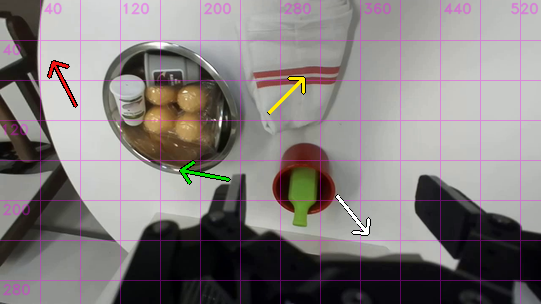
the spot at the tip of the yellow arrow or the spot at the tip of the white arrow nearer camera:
the spot at the tip of the yellow arrow
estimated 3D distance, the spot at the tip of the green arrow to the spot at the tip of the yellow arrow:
9.0 inches
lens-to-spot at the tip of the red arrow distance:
19.9 inches
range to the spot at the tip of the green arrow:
18.8 inches
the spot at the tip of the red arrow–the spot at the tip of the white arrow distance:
24.1 inches
